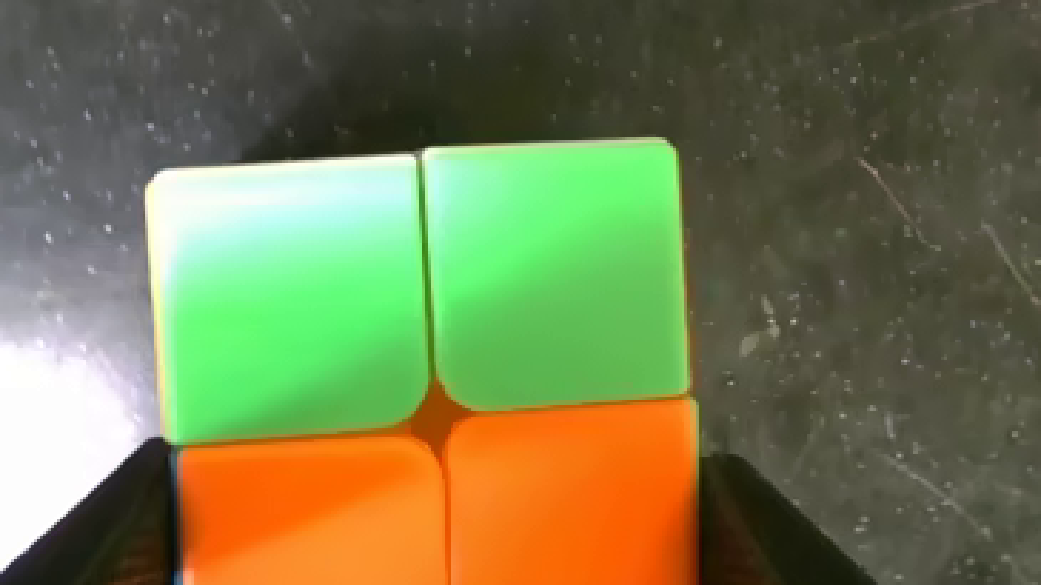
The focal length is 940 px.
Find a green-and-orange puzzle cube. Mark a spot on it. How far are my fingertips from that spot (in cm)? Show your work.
Where the fingertips would meet: pixel (448, 467), depth ≈ 9.9 cm
Green-and-orange puzzle cube: pixel (429, 415), depth ≈ 8.8 cm
Ahead = object depth − fingertip depth = 8.8 − 9.9 = -1.1 cm
Right of the fingertips ≈ -0.2 cm
Down from the fingertips ≈ -0.8 cm
Straight-line distance = √(ahead² + right² + down²) = √((-1.1)² + (-0.2)² + (-0.8)²) = 1.4 cm
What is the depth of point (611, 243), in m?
0.09
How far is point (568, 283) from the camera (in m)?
0.09
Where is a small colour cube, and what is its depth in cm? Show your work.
Location: (554, 238)
Edge pixels: (549, 142), (562, 405)
Apparent span = √((562 − 549)² + (405 − 142)²) = 263 px
Physical span ≈ 2.5 cm
Distance = focal length × physical span / apparent span = 940 × 2.5 / 263 = 8.9 cm
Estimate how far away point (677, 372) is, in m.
0.09
